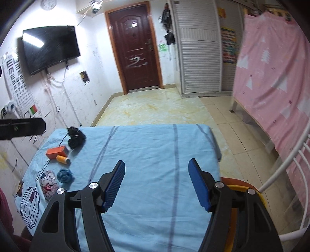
**Question:** Say the depth of the spot at column 125, row 87. A rough figure will do.
**Answer:** 8 feet.

**Question:** Let me know the depth of the black crumpled wad located at column 76, row 139. A rough figure will do.
**Answer:** 1 foot.

**Question:** closer to camera: the blue crumpled ball located at column 65, row 175 or the orange tube located at column 62, row 160?
**Answer:** The blue crumpled ball.

